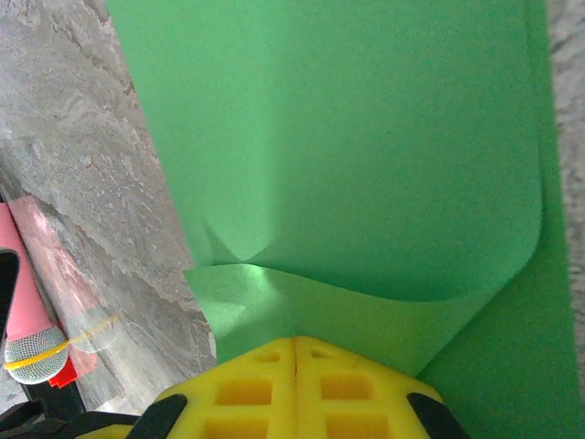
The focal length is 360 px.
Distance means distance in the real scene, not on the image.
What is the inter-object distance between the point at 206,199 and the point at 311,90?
0.160ft

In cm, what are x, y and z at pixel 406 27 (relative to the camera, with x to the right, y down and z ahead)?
(1.6, -2.8, 5.1)

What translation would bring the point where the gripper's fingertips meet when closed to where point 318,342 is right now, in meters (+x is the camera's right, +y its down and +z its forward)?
(0.005, -0.006, -0.008)

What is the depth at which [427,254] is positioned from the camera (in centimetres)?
6.1

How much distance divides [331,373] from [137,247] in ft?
0.36

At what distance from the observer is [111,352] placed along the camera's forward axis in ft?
0.82

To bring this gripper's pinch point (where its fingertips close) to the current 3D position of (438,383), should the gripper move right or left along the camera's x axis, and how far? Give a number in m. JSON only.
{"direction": "right", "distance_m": 0.027}

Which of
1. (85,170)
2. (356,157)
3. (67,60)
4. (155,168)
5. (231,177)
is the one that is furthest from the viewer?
(85,170)

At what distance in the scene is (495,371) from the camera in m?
0.06

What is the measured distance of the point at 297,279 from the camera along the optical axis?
8.5 centimetres

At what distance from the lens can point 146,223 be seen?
0.447ft

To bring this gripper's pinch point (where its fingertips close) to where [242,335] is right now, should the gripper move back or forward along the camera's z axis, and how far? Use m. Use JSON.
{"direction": "forward", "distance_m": 0.018}

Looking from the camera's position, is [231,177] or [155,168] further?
[155,168]

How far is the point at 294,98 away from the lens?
69 millimetres

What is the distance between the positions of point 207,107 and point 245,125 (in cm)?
1.4

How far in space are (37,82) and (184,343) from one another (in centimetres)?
14.4

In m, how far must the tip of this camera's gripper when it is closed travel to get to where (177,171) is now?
0.06

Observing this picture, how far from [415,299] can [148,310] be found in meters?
0.14

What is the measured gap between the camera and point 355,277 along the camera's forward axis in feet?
0.24

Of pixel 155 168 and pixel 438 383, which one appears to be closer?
pixel 438 383

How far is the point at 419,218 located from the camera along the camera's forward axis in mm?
60

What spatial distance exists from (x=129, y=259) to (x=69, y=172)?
2.48 inches

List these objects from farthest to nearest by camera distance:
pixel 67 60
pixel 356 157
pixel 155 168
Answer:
pixel 67 60 > pixel 155 168 > pixel 356 157

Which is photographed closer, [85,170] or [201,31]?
[201,31]

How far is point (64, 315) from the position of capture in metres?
0.33

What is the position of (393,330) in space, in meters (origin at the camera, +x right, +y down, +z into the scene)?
(0.020, 0.022, 0.070)

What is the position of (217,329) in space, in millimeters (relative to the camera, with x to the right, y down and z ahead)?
(-26, 37, 120)
